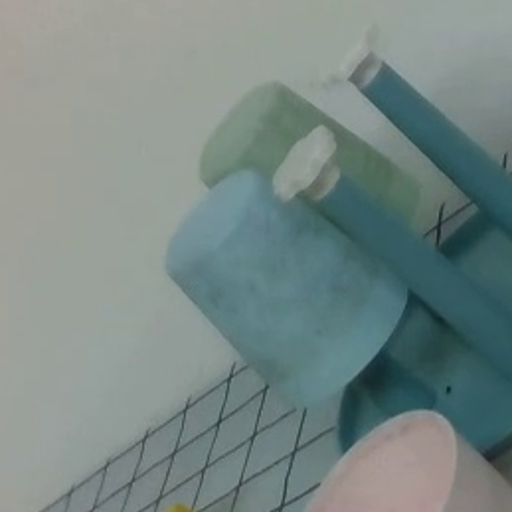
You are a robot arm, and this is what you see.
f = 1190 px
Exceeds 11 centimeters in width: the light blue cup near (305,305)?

no

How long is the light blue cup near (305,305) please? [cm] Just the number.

9.9

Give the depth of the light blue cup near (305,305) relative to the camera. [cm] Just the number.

50.4

